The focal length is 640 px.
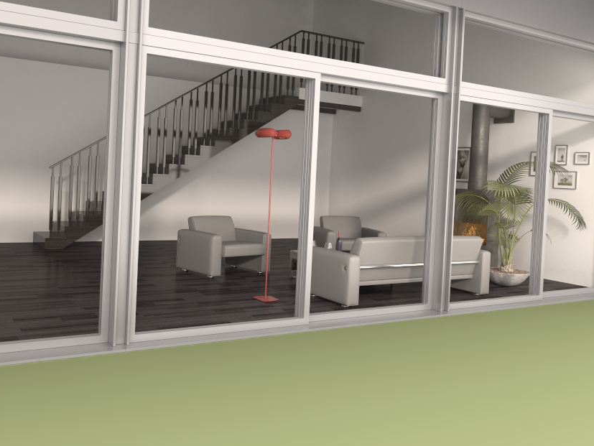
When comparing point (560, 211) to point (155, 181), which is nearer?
point (560, 211)

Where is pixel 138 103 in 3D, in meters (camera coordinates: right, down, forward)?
(-1.15, -0.87, 4.61)

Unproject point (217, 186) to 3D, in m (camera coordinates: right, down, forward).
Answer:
(-1.54, -0.72, 12.42)

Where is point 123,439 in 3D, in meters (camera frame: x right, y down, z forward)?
(-0.84, 1.05, 3.16)

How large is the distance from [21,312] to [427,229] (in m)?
3.90

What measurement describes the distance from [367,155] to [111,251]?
854 cm

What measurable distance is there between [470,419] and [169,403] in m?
1.70

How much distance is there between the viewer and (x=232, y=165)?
12541mm

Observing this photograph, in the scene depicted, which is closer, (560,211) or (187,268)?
(187,268)

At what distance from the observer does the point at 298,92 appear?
1206cm

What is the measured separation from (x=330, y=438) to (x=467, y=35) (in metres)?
8.68

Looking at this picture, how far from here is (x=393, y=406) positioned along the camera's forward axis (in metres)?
3.76

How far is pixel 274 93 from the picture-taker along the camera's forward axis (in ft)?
38.6

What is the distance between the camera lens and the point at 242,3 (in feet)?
44.0

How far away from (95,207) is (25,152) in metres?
1.58

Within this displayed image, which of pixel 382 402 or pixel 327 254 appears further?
pixel 327 254

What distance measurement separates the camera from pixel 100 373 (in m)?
4.15

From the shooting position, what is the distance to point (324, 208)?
1378 cm

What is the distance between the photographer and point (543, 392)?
4120mm

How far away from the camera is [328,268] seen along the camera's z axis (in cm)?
670

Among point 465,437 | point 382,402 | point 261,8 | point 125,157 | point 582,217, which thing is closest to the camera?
point 465,437

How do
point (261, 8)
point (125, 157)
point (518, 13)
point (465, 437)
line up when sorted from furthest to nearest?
point (261, 8)
point (518, 13)
point (125, 157)
point (465, 437)

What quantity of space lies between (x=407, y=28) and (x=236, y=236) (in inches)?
218
